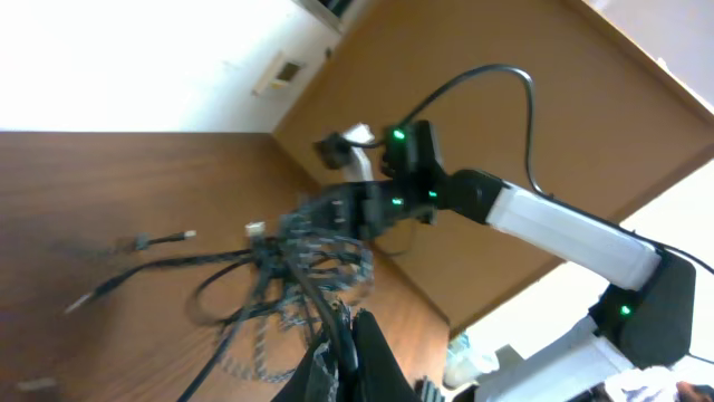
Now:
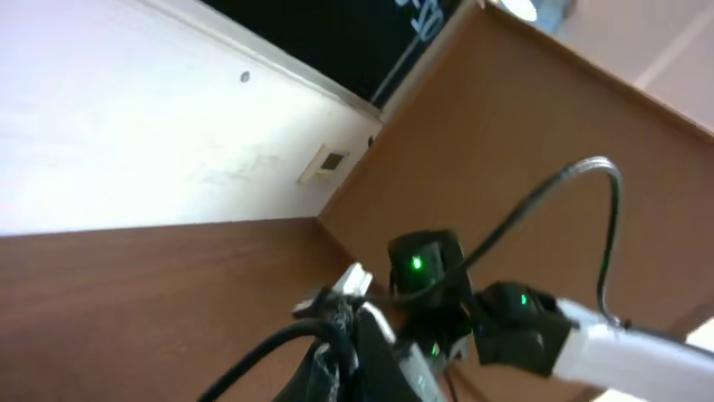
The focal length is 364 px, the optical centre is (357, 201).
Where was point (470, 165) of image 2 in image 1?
[428, 83]
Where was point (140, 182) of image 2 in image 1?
[76, 77]
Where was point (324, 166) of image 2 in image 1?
[280, 77]
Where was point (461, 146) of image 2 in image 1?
[420, 63]
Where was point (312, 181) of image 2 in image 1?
[268, 92]
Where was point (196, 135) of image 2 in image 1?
[140, 26]
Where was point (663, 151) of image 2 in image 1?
[605, 75]
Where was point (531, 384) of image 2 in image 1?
[468, 285]
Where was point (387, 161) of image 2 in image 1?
[345, 75]
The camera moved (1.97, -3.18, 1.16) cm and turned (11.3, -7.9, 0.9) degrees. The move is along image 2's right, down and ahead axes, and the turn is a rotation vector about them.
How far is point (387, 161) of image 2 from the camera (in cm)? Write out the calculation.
In image 1: (345, 75)
Lens distortion: small
Corrected for the turn = (345, 75) rotated by (-11.3, 7.9, -0.9) degrees = (394, 151)
Shift in y = 151 − 161 = -10 px
Pixels from centre = 151 − 201 = -50 px
Depth = (focal length × move down − pixels from centre × move ahead) ÷ shift = (364 × (-3.18) − (-50) × 1.16) ÷ (-10) = (-1157.52 − (-58)) ÷ (-10) = -1099.52 ÷ (-10) = 110.0 cm
